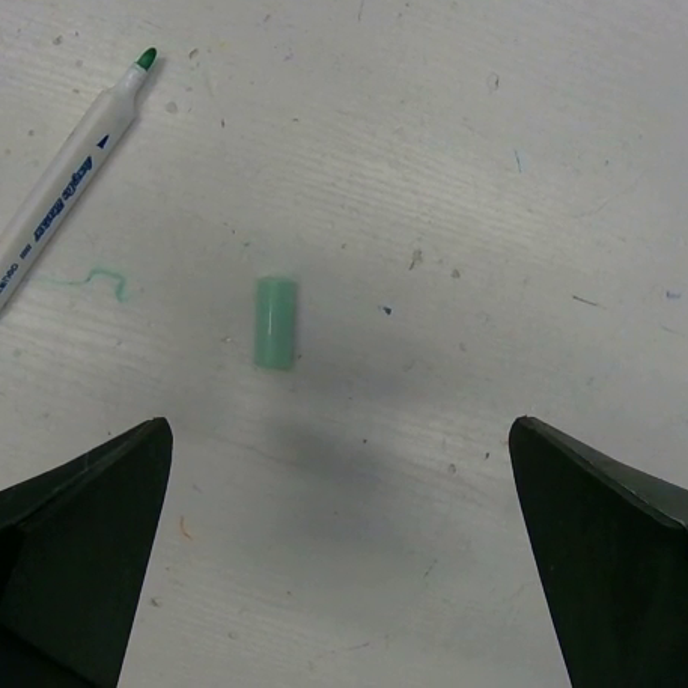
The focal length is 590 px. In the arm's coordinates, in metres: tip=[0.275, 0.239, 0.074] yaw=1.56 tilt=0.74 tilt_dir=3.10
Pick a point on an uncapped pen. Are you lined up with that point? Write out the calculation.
Uncapped pen: at (54, 191)
Going straight down, the gripper lands at: (335, 362)
Gap right in the image ≈ -0.092 m
Gap up in the image ≈ 0.058 m
Image right, in the arm's axes = (cos(yaw), sin(yaw)) = (cos(1.56), sin(1.56)) = (0.011, 1.000)
Image up, in the arm's axes = (-sin(yaw), cos(yaw)) = (-1.000, 0.011)
Move = gap right × image right + gap up × image up = -0.092 × (0.011, 1.000) + 0.058 × (-1.000, 0.011) = (-0.059, -0.091) m
New position = tip + move = (0.275, 0.239) + (-0.059, -0.091) = (0.216, 0.148) m
Length of the move = √((-0.059)² + (-0.091)²) = 0.108 m
Lined up (within 0.02 m)? 0.108 ≥ 0.02, so no
